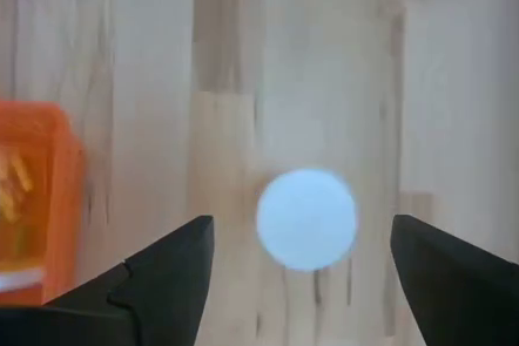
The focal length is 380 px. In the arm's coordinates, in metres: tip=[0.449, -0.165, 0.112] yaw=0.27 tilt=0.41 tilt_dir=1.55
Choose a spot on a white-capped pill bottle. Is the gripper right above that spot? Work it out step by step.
White-capped pill bottle: pixel (304, 219)
Going straight down, the gripper lands at: (276, 211)
Error right in the picture ≈ 0.012 m
Error up in the picture ≈ -0.004 m
Picture right, in the arm's axes = (cos(yaw), sin(yaw)) = (cos(0.27), sin(0.27)) = (0.964, 0.267)
Picture up, in the arm's axes = (-sin(yaw), cos(yaw)) = (-0.267, 0.964)
Move = error right × picture right + error up × picture up = 0.012 × (0.964, 0.267) + (-0.004) × (-0.267, 0.964) = (0.013, -0.001) m
Target = tip + move = (0.449, -0.165) + (0.013, -0.001) = (0.462, -0.166) m
Length of the move = √(0.013² + (-0.001)²) = 0.013 m
Lined up (within 0.02 m)? 0.013 < 0.02, so yes
